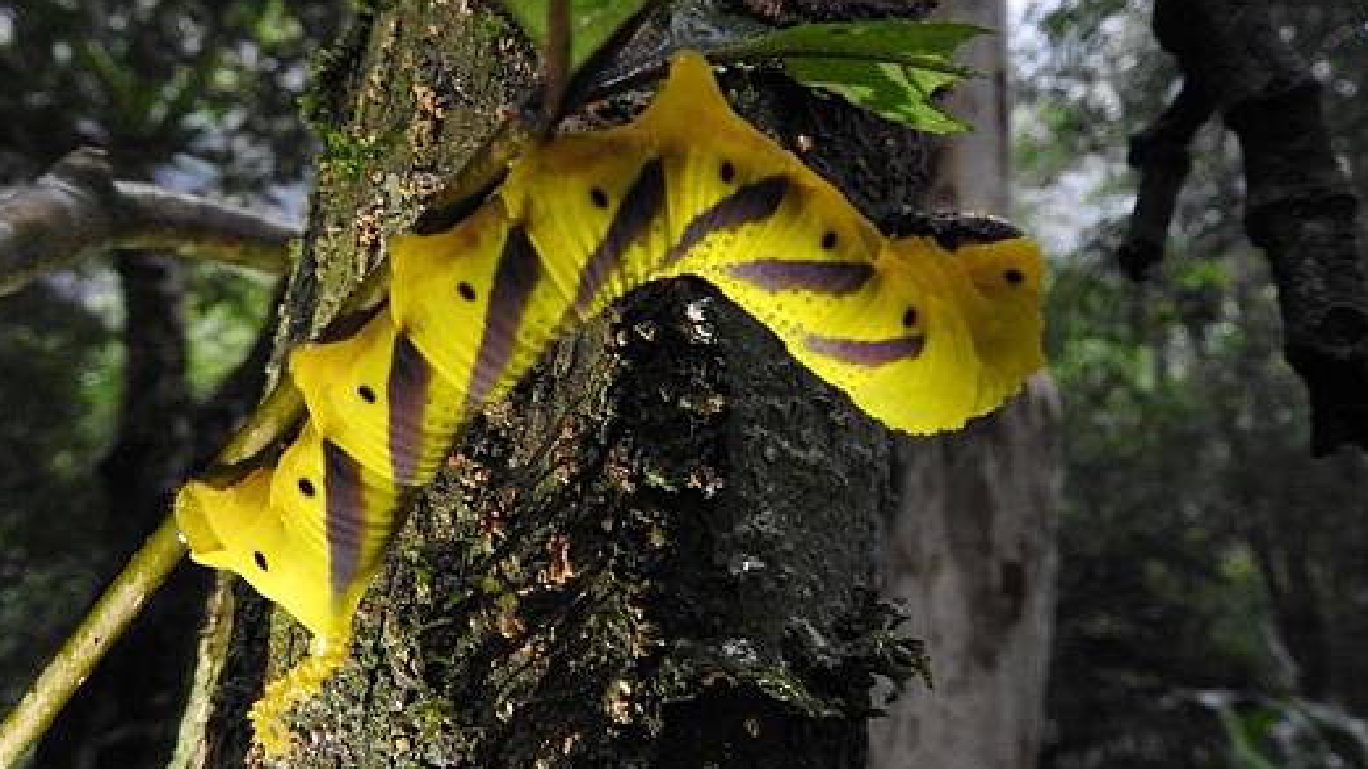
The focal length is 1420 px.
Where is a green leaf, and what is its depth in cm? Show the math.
Pixel: (870, 64)
Edges: (710, 51), (964, 77)
Span in the image = sqrt((964 - 710)^2 + (77 - 51)^2) = 255 px
Real span: about 2.0 cm
Depth = focal length * real span / span in the image = 1420 * 2.0 / 255 = 11.1 cm
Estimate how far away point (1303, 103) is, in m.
0.14
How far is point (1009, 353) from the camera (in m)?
0.13
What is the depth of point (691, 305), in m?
0.13
